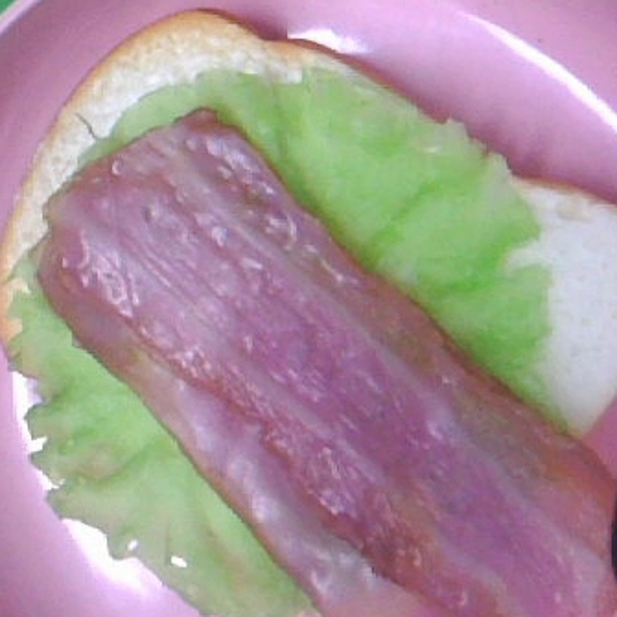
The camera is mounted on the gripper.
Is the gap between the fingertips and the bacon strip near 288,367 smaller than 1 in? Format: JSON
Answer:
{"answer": false}
